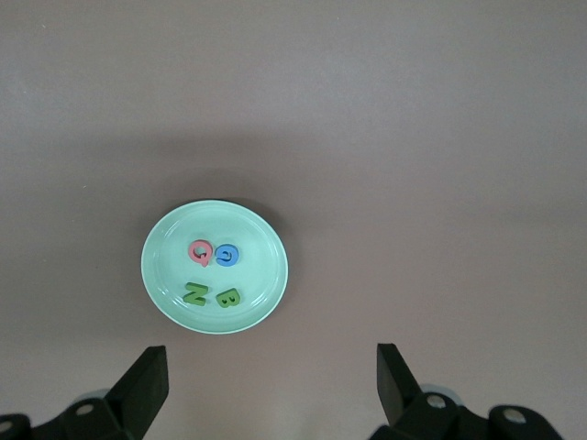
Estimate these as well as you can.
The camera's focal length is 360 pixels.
I'm aiming for the mint plate near x=170, y=266: left or right from here?
Left
Looking down the gripper's axis, how far ahead of the tips is the mint plate near x=170, y=266, in inches?
Around 13.2 in
